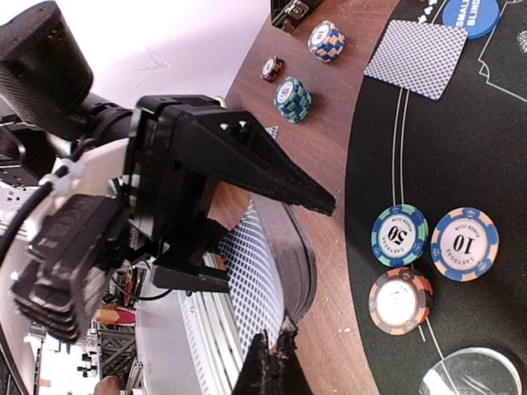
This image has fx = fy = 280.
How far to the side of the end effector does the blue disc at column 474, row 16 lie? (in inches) right by 5.8
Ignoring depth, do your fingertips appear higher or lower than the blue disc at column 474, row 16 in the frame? lower
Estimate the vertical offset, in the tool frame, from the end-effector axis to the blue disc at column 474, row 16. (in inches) up by 6.0
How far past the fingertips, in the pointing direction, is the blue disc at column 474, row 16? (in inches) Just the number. 4.4
